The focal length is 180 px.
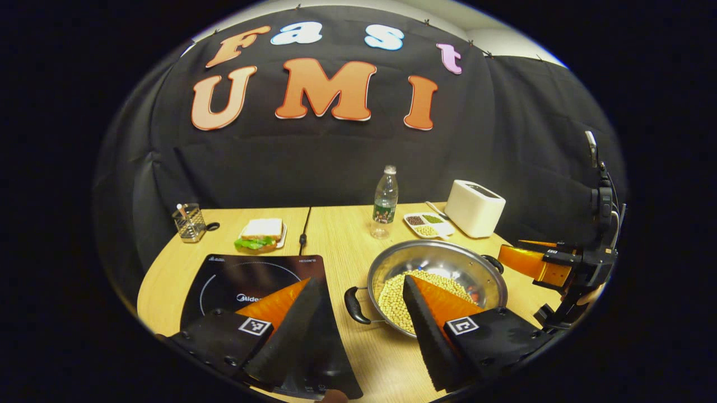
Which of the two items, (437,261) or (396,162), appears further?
(396,162)

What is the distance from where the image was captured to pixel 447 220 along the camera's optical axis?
63.2cm

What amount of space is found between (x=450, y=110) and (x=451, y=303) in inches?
36.43

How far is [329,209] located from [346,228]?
158 millimetres

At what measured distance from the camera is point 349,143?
0.659 metres

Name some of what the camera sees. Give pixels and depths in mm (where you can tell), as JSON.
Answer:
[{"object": "white toaster", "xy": [474, 207], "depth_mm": 511}, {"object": "water bottle", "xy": [385, 201]}, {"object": "wire holder", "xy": [189, 223]}, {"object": "black induction cooktop", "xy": [246, 277]}, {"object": "plate", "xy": [282, 239], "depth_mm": 444}, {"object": "steel pot", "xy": [442, 260], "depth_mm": 353}]

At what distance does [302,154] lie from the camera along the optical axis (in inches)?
24.87

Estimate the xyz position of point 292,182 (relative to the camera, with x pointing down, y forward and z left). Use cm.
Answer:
(-10.0, 66.7, 26.1)

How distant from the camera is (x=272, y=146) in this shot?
1.938ft

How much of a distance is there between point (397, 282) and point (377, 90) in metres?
0.750

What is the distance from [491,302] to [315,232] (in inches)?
18.82

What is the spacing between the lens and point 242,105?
487mm

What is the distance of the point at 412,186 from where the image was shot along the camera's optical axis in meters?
0.810

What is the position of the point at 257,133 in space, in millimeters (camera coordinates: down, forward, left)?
(-307, 554, 384)

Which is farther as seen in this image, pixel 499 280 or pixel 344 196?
pixel 344 196

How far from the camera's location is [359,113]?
62.2 cm

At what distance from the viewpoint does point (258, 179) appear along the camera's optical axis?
0.625 meters

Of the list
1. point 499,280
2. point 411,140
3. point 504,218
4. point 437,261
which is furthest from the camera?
point 504,218
